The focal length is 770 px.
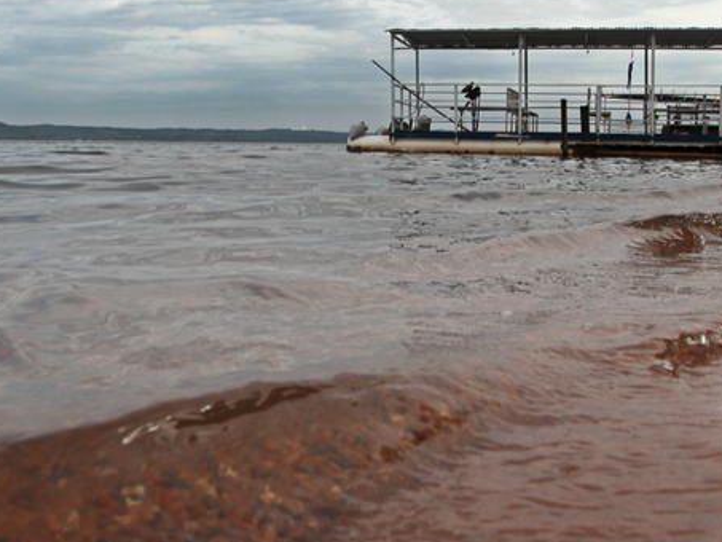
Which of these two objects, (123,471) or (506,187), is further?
(506,187)

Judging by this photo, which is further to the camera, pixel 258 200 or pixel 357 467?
pixel 258 200

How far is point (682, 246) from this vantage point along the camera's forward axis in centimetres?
574

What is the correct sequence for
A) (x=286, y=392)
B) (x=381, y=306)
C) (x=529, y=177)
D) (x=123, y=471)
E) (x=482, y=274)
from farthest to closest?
1. (x=529, y=177)
2. (x=482, y=274)
3. (x=381, y=306)
4. (x=286, y=392)
5. (x=123, y=471)

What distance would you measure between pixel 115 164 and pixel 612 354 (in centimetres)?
1635

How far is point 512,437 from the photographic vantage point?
1.95m

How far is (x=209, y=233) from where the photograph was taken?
19.2 ft

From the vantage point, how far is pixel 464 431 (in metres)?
1.98

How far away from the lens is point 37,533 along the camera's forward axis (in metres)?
1.43

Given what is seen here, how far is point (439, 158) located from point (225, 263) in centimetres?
1823

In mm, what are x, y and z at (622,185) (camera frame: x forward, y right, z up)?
(12160, 4069, 1341)

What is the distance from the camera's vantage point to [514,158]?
2257 centimetres

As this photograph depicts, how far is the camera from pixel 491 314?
10.7ft

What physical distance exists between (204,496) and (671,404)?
1317 mm

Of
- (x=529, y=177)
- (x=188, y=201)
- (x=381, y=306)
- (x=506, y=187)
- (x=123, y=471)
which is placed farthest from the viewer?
(x=529, y=177)

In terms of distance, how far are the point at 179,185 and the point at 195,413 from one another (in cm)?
934

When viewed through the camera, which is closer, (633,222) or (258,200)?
(633,222)

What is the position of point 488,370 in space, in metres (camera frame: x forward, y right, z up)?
(2.40, 0.39, -0.30)

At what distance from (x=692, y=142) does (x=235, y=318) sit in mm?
21522

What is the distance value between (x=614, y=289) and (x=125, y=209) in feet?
17.1

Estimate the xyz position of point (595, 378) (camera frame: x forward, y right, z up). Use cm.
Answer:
(240, 72, -33)

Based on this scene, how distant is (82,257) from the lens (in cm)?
463

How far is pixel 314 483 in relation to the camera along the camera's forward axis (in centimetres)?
166
